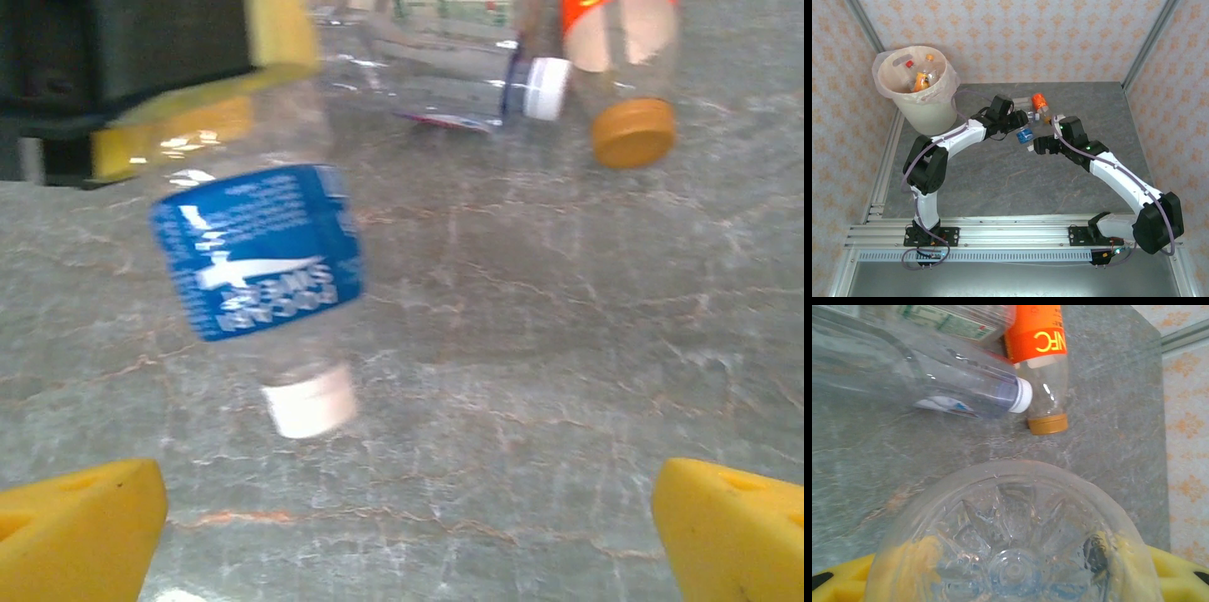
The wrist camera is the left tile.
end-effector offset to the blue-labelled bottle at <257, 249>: Left by 4.5 centimetres, up by 2.1 centimetres, forward by 6.9 centimetres.
